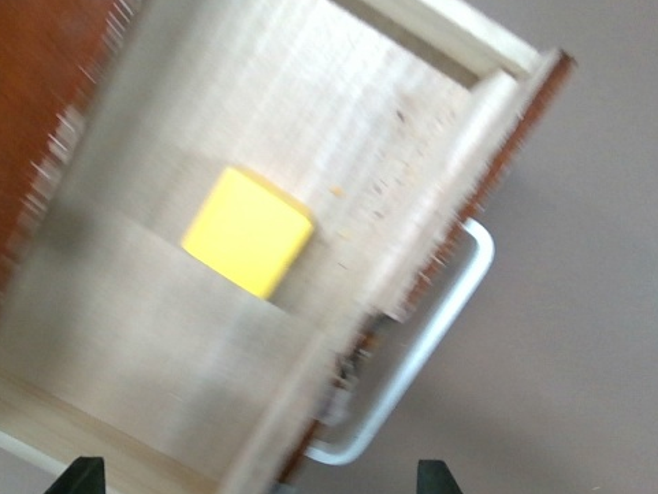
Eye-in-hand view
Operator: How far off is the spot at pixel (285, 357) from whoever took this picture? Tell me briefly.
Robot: From where the picture was taken, the spot at pixel (285, 357) is about 0.332 m away.
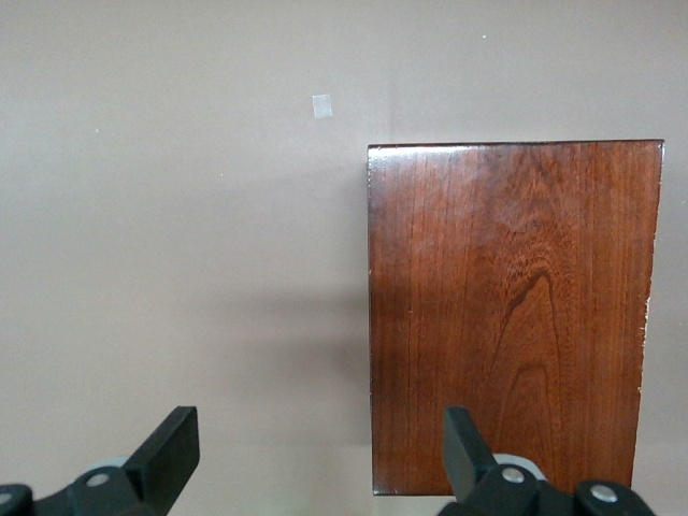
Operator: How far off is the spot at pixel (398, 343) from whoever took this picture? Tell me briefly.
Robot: From where the picture was taken, the spot at pixel (398, 343) is about 0.390 m away.
